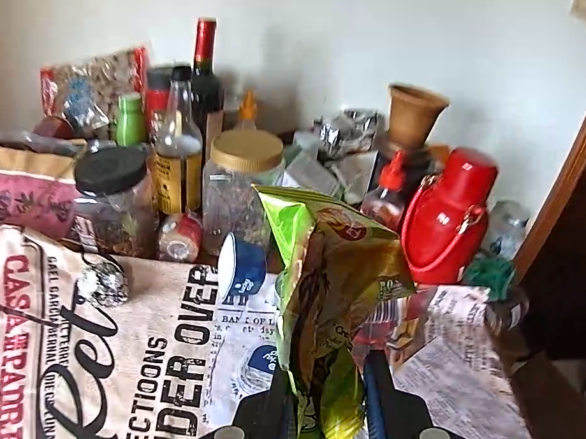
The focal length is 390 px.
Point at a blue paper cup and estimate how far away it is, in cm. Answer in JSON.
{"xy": [242, 260], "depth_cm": 43.0}
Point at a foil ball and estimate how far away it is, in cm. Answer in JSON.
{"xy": [104, 281], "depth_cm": 38.5}
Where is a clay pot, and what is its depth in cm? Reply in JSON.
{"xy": [416, 108], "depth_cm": 47.1}
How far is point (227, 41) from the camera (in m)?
0.594
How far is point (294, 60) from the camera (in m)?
0.632
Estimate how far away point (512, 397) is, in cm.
42.4
